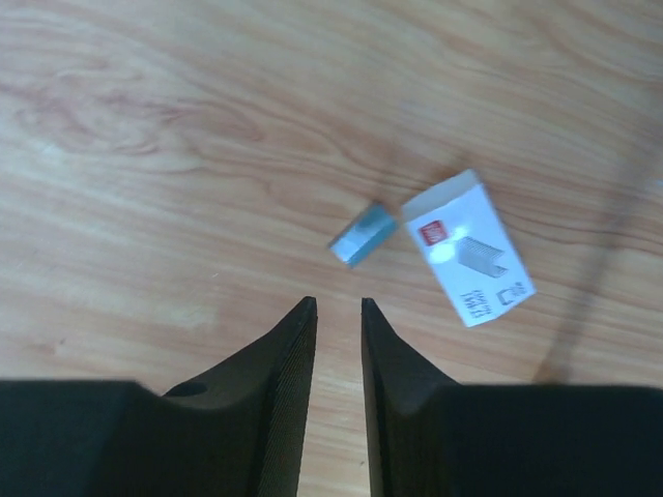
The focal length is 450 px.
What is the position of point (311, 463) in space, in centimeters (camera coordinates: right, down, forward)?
(-1.0, 11.1, 23.1)

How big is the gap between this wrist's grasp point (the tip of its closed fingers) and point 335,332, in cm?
5.1

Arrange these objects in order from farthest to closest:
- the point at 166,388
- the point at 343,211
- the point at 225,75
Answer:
the point at 166,388 → the point at 343,211 → the point at 225,75

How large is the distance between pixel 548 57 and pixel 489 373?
139mm

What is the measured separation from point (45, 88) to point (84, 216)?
0.046 meters

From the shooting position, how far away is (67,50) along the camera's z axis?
0.488 ft

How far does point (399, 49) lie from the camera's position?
14.8 centimetres

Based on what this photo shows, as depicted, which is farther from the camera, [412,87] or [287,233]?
[287,233]

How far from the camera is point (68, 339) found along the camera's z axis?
0.645 feet

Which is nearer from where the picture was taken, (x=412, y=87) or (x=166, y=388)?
(x=412, y=87)

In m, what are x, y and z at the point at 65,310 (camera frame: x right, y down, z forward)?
(-0.110, 0.026, 0.191)

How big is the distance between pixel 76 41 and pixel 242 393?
0.452ft

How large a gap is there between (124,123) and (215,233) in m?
0.050

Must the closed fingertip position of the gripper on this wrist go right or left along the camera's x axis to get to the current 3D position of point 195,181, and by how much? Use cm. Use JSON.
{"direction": "left", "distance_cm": 5.2}

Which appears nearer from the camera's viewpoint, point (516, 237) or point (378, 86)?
point (378, 86)

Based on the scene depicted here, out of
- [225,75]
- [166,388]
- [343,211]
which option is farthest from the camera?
[166,388]

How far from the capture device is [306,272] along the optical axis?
184 mm

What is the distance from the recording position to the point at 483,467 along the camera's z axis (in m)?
0.029

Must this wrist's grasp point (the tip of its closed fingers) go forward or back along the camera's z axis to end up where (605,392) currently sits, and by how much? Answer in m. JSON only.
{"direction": "back", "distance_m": 0.117}

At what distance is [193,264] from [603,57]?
170 millimetres

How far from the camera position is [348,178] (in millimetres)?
167

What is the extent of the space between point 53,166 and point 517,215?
0.176 meters

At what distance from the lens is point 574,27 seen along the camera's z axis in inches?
5.71

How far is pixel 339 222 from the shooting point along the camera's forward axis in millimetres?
175

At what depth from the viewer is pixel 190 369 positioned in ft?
0.671

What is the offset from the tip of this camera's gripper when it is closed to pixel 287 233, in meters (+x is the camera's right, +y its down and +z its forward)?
(-0.019, -0.025, 0.028)

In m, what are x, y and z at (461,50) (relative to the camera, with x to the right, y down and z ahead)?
(0.044, -0.068, 0.148)
